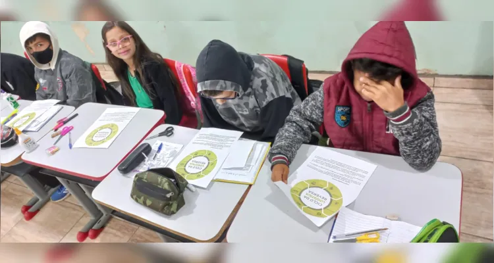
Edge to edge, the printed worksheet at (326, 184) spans 20 cm.
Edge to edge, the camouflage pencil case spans 17 cm.
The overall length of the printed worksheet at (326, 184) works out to 30 cm.
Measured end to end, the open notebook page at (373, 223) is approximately 24 cm.
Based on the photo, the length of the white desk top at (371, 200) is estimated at 71 cm.
